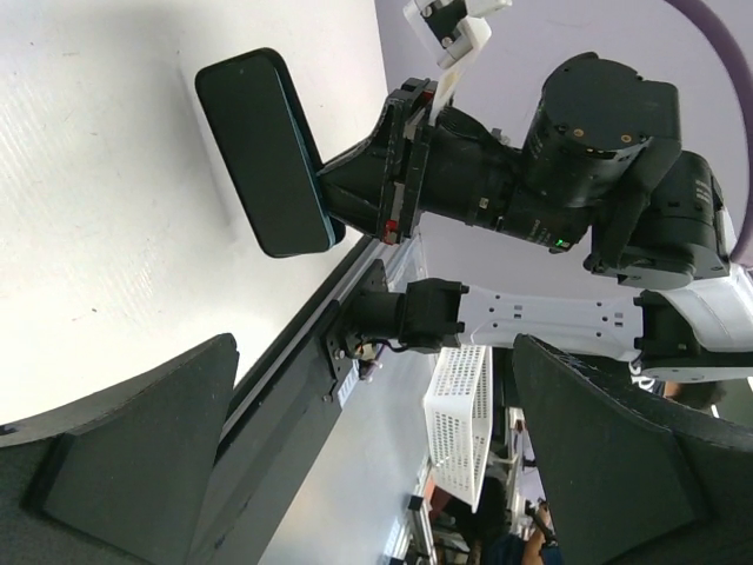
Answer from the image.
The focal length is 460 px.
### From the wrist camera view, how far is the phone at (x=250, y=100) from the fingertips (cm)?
23.4

